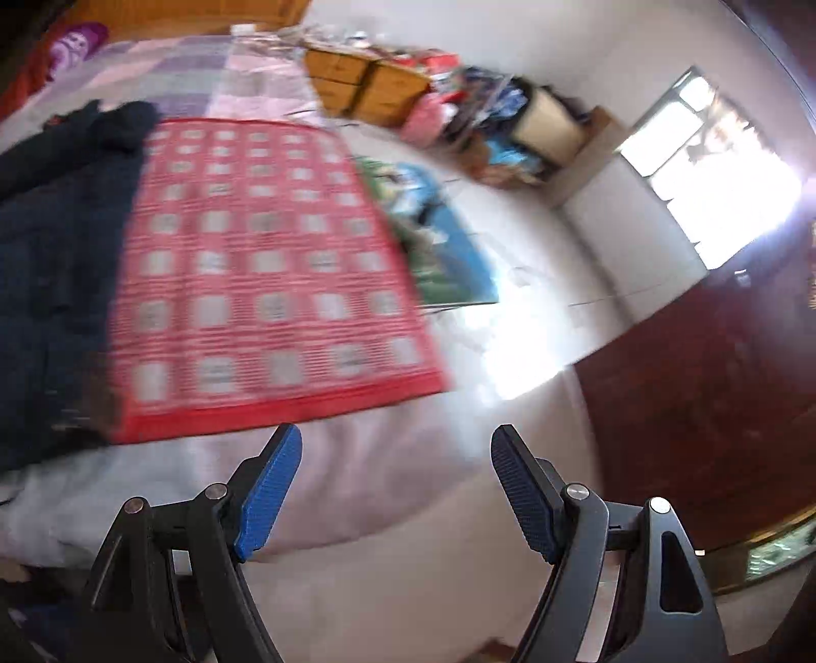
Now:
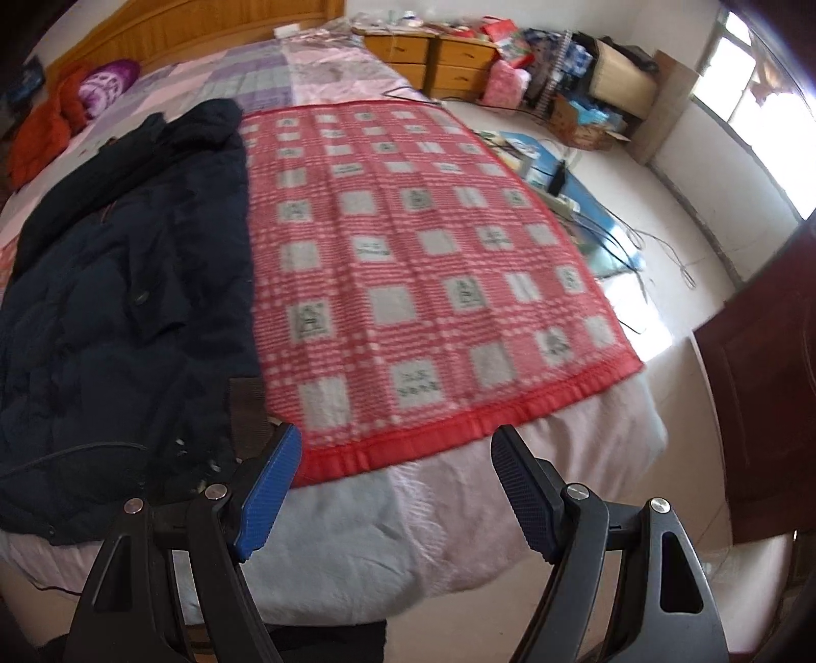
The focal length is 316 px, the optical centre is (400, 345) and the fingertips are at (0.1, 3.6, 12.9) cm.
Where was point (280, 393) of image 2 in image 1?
[119, 370]
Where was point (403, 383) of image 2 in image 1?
[206, 373]
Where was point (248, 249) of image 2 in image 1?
[122, 252]
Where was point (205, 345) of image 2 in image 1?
[77, 325]
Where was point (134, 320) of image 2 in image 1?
[36, 298]
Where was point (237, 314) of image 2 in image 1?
[103, 305]
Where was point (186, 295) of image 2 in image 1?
[76, 283]
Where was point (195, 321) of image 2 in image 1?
[76, 306]
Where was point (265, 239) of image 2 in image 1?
[137, 245]
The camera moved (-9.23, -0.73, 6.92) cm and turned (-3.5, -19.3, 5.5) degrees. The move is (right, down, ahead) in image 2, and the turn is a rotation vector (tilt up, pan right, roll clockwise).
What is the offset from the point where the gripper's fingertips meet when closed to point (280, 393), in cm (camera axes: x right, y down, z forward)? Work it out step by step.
Same point in image 1: (119, 370)
Lens distortion: too large to triangulate
Estimated depth ~ 23.2 cm
Right of the camera ~ -9.4 cm
Down from the camera ~ 3.7 cm
Offset = (right, down, depth) - fingertips = (-9.4, 3.7, 23.2) - (0.1, 3.6, 12.9) = (-9.5, 0.1, 10.3) cm
Between the fingers? no
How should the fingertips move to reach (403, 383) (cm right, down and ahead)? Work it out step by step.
Same point in image 1: (206, 373)
Lens distortion: too large to triangulate
Estimated depth ~ 25.3 cm
Right of the camera = (x - centre x) * depth / focal length = (403 - 400) * 25.3 / 316 = 0.2 cm
Down from the camera = (y - centre y) * depth / focal length = (383 - 345) * 25.3 / 316 = 3.0 cm
Offset = (right, down, depth) - fingertips = (0.2, 3.0, 25.3) - (0.1, 3.6, 12.9) = (0.1, -0.6, 12.4) cm
Between the fingers? no
